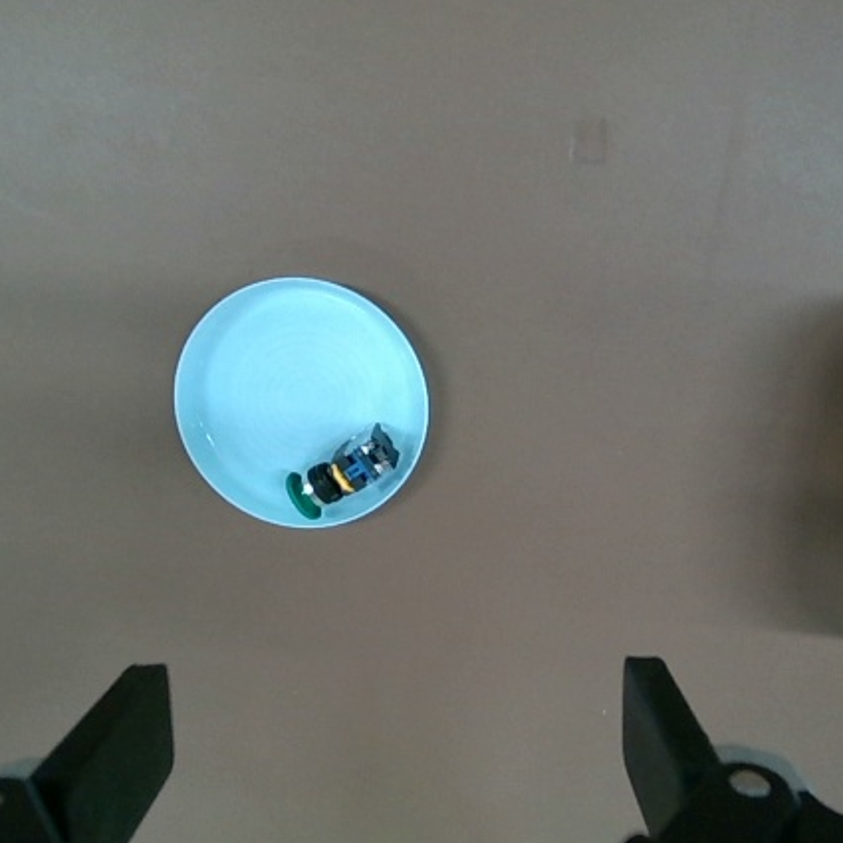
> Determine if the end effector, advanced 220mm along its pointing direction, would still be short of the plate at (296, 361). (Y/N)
Y
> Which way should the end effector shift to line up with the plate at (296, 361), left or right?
left
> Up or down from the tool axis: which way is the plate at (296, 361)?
up
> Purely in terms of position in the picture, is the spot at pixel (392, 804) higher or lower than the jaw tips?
lower
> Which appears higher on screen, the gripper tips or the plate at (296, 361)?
the plate at (296, 361)
